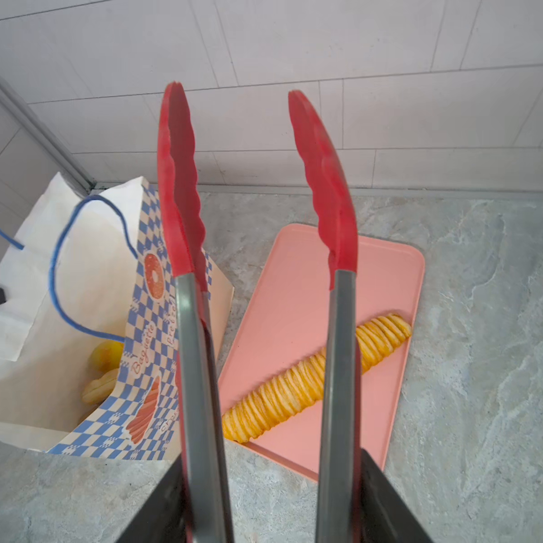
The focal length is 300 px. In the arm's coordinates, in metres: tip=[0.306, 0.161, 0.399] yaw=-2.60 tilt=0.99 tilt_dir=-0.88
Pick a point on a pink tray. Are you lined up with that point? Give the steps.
Pink tray: pixel (290, 301)
Where the gripper would land if it went straight down: (336, 469)
Gap right in the image ≈ -0.058 m
Gap up in the image ≈ 0.241 m
Image right, in the arm's axes = (cos(yaw), sin(yaw)) = (cos(-2.60), sin(-2.60)) = (-0.857, -0.516)
Image up, in the arm's axes = (-sin(yaw), cos(yaw)) = (0.516, -0.857)
Move = gap right · image right + gap up · image up = -0.058 · (-0.857, -0.516) + 0.241 · (0.516, -0.857) = (0.174, -0.177) m
New position = tip + move = (0.306, 0.161) + (0.174, -0.177) = (0.480, -0.016) m
Length of the move = √(0.174² + (-0.177)²) = 0.248 m
Lined up (within 0.02 m)? 0.248 ≥ 0.02, so no
